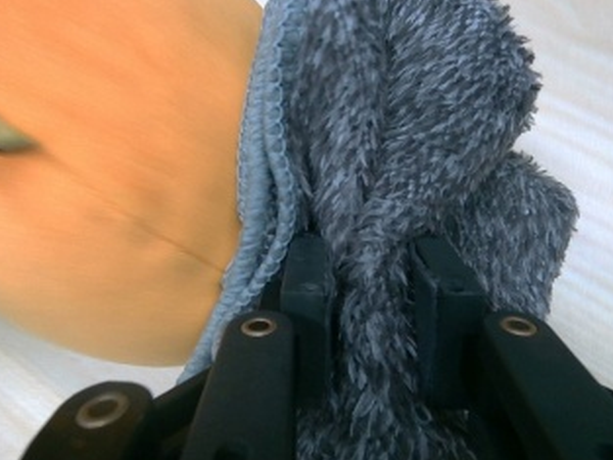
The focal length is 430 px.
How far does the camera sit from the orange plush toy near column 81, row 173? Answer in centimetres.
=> 11.0 centimetres
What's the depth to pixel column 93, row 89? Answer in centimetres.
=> 11.1 centimetres
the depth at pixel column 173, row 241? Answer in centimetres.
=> 11.2 centimetres
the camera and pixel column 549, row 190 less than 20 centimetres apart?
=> yep
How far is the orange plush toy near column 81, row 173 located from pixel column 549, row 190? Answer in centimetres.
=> 12.4 centimetres
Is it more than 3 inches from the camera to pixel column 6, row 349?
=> yep
